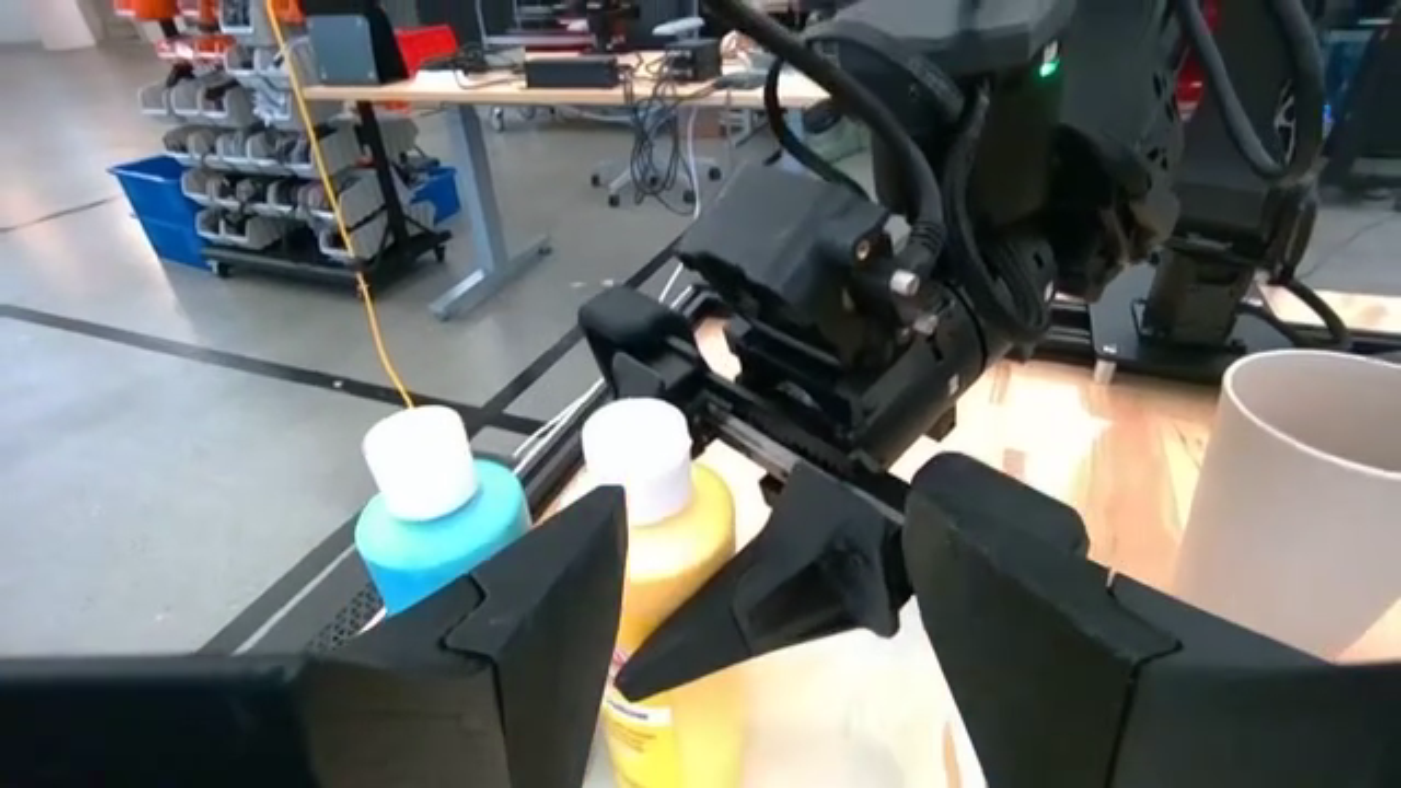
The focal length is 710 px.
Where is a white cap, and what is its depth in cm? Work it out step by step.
Location: (417, 447)
Edge pixels: (403, 410), (439, 516)
Span in the image = √((439 - 403)² + (516 - 410)²) = 112 px
Actual span ≈ 3.2 cm
Depth = focal length · actual span / span in the image = 710 · 3.2 / 112 = 20.3 cm
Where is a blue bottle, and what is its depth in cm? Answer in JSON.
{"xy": [445, 515], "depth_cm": 19.7}
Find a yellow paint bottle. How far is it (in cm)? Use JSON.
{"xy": [673, 734], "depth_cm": 21.9}
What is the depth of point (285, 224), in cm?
265.8
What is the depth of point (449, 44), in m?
2.288
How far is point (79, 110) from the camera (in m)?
5.025
